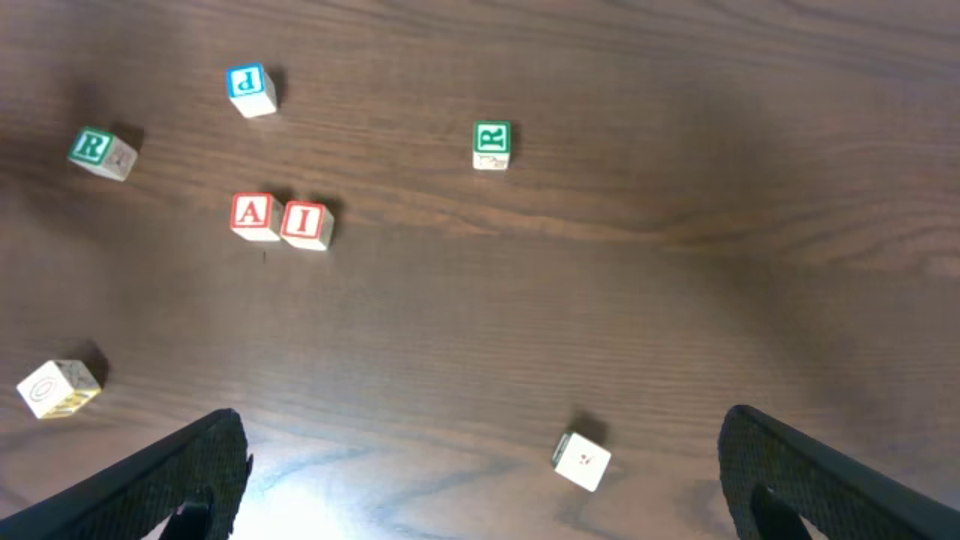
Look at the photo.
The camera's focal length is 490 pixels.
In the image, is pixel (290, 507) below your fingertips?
yes
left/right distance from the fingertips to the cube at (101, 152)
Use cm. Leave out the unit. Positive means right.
-30.9
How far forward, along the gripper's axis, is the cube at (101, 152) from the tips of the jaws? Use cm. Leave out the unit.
32.4
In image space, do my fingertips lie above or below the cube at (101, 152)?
below
